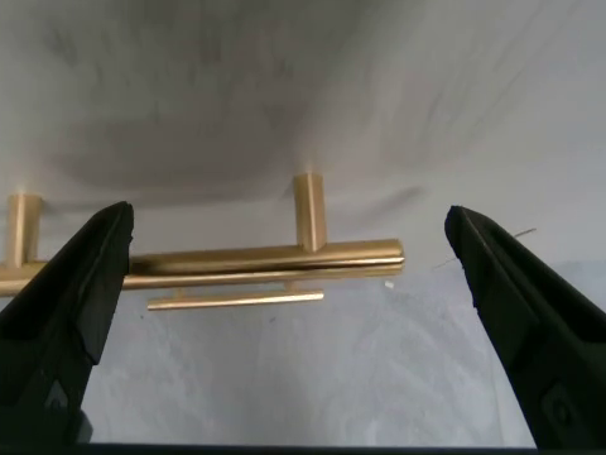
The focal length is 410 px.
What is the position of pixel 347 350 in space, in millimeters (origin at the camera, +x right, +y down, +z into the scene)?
(57, 161, 548)

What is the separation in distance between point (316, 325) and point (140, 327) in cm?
23.5

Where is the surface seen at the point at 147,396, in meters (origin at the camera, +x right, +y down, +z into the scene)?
(-0.205, 0.221, 0.524)

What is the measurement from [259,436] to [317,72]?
509 mm

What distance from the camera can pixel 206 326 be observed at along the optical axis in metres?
0.544

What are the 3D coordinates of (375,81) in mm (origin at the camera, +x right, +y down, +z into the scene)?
(19, -39, 114)

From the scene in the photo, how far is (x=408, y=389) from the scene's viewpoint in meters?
0.545

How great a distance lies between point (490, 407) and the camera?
54.8cm

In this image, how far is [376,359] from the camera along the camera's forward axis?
54.8 centimetres

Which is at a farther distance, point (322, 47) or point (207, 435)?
point (207, 435)

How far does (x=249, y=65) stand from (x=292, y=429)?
0.521 metres

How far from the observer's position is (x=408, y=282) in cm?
56.6

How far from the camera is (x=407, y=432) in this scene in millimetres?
537

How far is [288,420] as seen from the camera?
1.738 ft

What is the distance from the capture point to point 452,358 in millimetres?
554

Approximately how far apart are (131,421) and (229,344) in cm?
16.0

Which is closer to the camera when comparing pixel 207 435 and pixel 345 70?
pixel 345 70

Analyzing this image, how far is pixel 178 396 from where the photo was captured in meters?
0.526

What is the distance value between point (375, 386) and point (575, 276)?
11.63 inches

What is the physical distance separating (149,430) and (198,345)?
123mm

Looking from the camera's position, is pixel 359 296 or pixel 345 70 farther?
pixel 359 296
